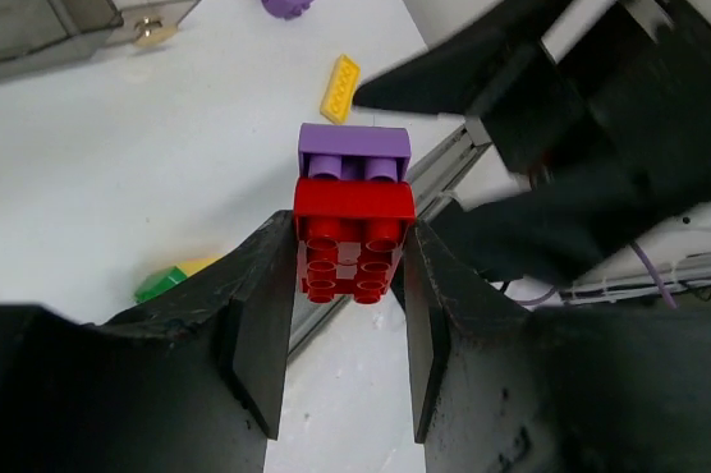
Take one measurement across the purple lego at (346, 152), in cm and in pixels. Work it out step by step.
True size ≈ 3.1 cm
Opposite edges: (298, 150), (409, 155)
Apparent size = √((409 - 298)² + (155 - 150)²) = 111 px
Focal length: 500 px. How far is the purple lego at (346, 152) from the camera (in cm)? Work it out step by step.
Distance from the camera = focal length × true size / apparent size = 500 × 3.1 / 111 = 14.0 cm
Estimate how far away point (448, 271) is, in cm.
10.2
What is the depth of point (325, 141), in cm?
14.0
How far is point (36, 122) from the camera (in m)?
0.370
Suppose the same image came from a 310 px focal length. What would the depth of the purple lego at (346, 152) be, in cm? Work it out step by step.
Distance from the camera = focal length × true size / apparent size = 310 × 3.1 / 111 = 8.7 cm
